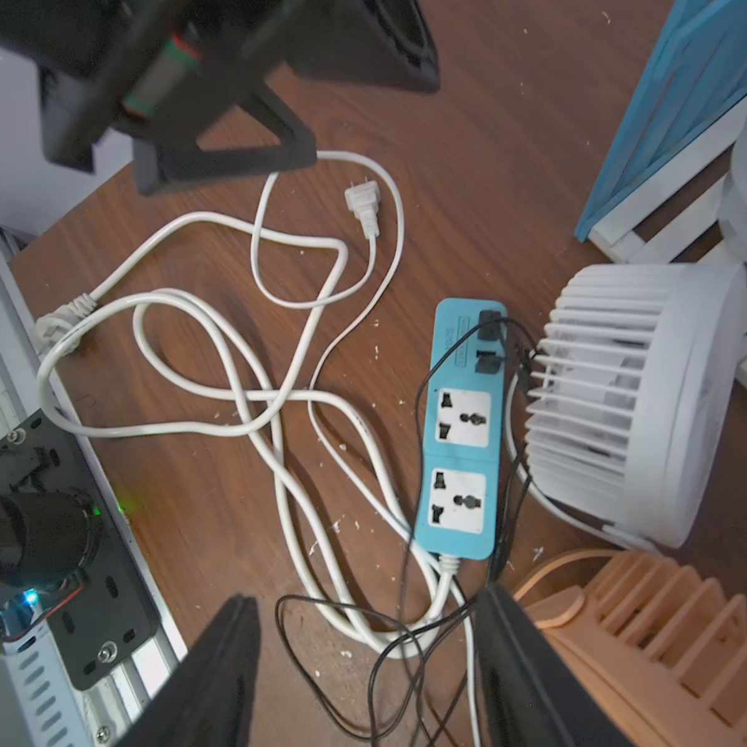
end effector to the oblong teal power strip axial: 15.3 centimeters.
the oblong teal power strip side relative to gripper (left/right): Right.
